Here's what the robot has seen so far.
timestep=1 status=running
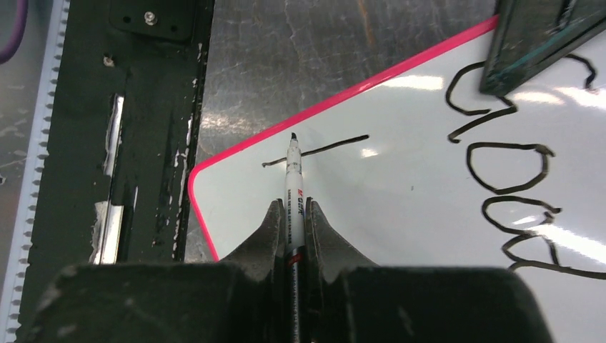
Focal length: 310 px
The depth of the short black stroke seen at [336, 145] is 19.5 cm.
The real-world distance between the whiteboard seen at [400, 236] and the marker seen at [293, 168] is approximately 8.0 cm.
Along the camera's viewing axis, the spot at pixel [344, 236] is 20.4 cm out.
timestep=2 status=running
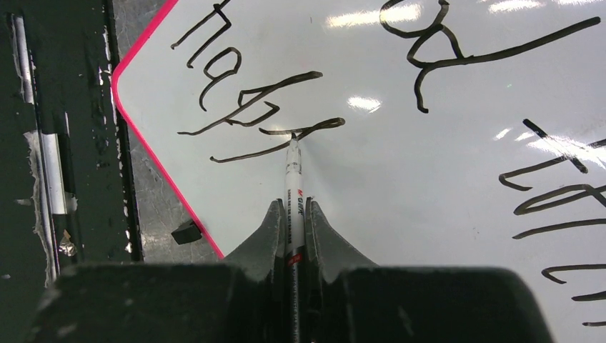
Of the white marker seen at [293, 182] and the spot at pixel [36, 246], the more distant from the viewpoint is the spot at pixel [36, 246].
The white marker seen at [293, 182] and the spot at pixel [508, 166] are 10.8 cm apart.
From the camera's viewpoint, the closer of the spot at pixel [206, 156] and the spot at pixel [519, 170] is the spot at pixel [519, 170].
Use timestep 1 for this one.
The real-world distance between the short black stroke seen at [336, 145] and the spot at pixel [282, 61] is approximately 15.6 cm.
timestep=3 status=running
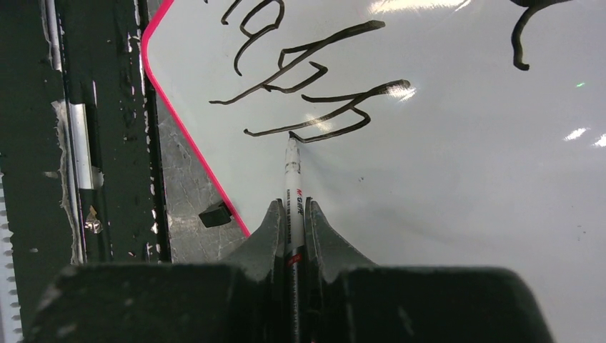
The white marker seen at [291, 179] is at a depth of 15.4 cm.
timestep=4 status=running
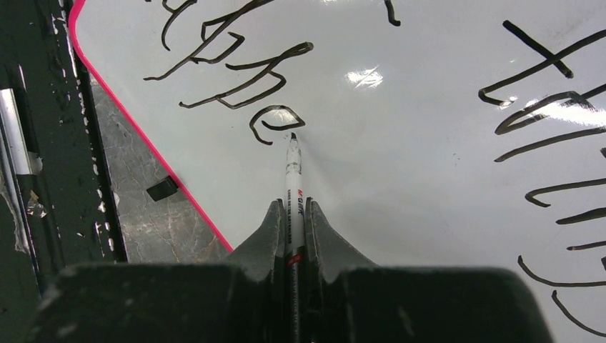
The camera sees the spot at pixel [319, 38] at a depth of 16.4 cm.
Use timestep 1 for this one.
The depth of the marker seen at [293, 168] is 16.3 cm.
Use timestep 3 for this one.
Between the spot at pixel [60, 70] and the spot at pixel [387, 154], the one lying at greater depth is the spot at pixel [60, 70].
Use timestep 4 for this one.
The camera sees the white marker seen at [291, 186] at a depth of 15.0 cm.
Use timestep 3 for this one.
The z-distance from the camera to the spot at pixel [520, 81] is 12.4 cm.
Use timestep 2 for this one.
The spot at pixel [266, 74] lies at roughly 18.8 cm from the camera.
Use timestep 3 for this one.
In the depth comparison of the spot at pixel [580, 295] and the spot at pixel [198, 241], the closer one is the spot at pixel [580, 295].
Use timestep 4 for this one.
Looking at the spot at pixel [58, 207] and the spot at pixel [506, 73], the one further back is the spot at pixel [58, 207].
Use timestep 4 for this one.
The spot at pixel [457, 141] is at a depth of 16.0 cm.
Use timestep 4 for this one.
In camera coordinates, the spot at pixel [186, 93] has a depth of 21.2 cm.
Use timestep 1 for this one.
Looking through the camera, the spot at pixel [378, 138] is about 18.1 cm away.
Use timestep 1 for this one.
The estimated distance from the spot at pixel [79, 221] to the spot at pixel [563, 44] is 34.2 cm.
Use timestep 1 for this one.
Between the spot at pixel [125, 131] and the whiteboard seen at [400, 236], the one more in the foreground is the whiteboard seen at [400, 236].
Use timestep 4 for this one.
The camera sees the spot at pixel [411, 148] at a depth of 17.0 cm.
